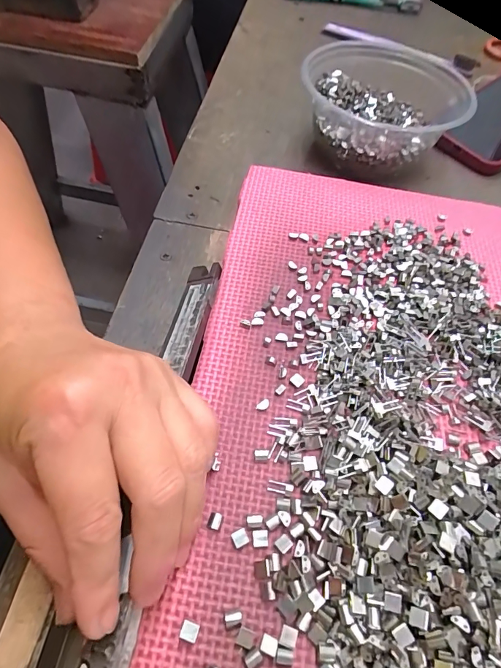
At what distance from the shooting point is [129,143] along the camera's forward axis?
0.604 m

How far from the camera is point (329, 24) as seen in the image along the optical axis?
0.511 meters

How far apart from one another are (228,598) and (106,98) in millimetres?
616

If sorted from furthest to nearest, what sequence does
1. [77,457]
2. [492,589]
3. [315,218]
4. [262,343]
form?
[315,218]
[262,343]
[492,589]
[77,457]

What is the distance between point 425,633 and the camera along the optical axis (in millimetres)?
151

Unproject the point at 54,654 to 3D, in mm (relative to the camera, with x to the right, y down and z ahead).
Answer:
(-73, 120, 153)

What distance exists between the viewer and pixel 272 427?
0.207 metres

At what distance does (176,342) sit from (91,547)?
11.3 centimetres

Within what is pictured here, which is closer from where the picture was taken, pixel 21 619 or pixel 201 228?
pixel 21 619

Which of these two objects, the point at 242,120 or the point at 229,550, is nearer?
the point at 229,550

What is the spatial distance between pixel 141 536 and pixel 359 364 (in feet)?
0.453

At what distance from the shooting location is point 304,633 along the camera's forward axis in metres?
0.162

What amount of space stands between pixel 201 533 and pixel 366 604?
72mm

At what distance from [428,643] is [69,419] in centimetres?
15.2

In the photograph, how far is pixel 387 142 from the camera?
321mm

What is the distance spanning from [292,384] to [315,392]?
0.042 feet

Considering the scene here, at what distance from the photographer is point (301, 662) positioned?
0.158 m

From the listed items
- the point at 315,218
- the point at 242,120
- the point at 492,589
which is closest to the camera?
the point at 492,589

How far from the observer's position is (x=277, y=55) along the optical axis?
1.571ft

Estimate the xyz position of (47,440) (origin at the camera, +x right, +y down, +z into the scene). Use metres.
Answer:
(-0.065, 0.034, 0.131)

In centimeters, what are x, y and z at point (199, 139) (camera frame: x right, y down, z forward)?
(-4.5, -17.2, 36.0)

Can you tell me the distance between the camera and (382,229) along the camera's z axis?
29.0cm

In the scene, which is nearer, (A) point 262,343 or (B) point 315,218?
(A) point 262,343
